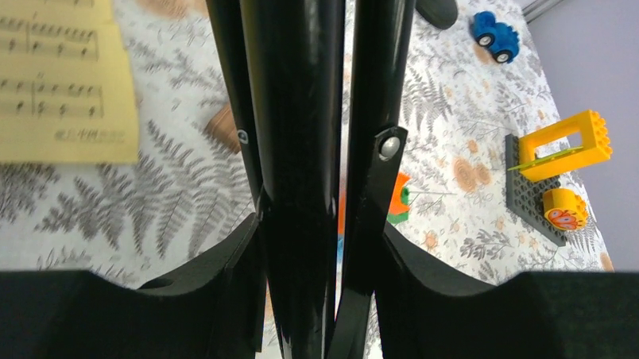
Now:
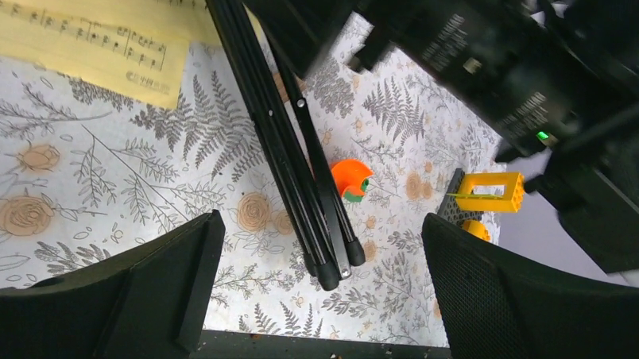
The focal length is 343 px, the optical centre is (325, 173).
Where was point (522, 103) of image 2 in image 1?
out of view
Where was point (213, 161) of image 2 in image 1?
[184, 240]
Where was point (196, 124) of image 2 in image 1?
[144, 199]
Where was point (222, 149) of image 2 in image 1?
[192, 220]
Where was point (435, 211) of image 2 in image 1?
[503, 197]
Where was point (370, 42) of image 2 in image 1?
moved
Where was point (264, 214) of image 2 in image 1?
hidden
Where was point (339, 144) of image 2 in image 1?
hidden
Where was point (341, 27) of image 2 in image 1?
moved
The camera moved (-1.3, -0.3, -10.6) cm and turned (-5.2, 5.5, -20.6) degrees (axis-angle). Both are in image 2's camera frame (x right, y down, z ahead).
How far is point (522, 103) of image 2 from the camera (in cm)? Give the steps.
Match in image 1: out of view, so can't triangulate
Estimated depth: about 17.9 cm
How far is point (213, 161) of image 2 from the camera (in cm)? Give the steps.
Match in image 1: (184, 240)
Lens distortion: small
With the camera's turn undone = (184, 240) rotated by (5.2, -5.5, 20.6) degrees = (136, 149)
Parallax in x = 136 - 213 = -77 px
Pixels from centre = 136 - 325 = -189 px
Depth = (focal length * move right - pixels from centre * move ahead) / parallax = (343 * (-1.3) - (-189) * (-10.6)) / (-77) = (-445.9 - 2003.4) / (-77) = -2449.3 / (-77) = 31.8 cm
